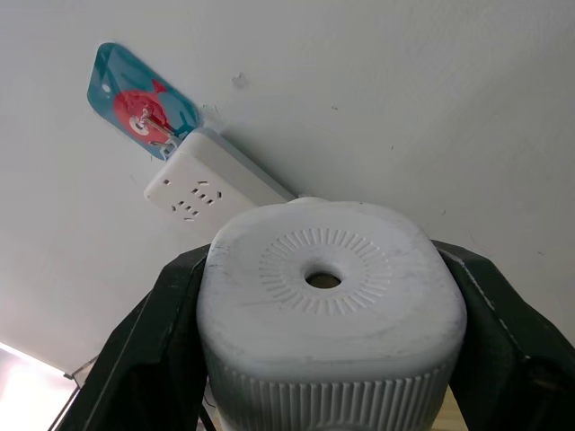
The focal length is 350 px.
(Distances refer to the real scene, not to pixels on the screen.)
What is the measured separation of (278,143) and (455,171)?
0.120m

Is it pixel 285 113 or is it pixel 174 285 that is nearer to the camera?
pixel 174 285

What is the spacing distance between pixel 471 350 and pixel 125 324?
6.6 cm

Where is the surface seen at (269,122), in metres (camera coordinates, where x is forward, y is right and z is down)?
(0.242, -0.012, -0.064)

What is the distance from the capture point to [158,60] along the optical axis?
0.765 feet

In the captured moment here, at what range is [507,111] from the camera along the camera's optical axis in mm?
180

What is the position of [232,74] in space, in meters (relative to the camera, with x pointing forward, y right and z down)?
(0.225, -0.036, -0.091)

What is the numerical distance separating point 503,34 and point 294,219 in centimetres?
14.3

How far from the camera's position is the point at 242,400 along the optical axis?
0.064 metres

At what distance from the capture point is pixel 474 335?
0.218ft

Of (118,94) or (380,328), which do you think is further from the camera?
(118,94)

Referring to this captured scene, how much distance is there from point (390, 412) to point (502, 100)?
17.4 cm

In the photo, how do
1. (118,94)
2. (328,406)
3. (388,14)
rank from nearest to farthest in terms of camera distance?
(328,406) → (388,14) → (118,94)

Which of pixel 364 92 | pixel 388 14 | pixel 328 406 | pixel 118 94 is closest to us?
pixel 328 406

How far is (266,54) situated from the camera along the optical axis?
0.673 ft

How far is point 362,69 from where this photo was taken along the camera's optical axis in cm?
19.1

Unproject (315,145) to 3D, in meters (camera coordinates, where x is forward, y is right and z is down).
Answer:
(0.243, 0.020, -0.048)

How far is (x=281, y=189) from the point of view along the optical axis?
25.9 cm

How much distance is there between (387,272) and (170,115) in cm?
22.7

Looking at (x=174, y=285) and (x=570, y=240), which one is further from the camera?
(x=570, y=240)

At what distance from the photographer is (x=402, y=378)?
0.196 ft

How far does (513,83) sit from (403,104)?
0.053m

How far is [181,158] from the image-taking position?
0.244 m
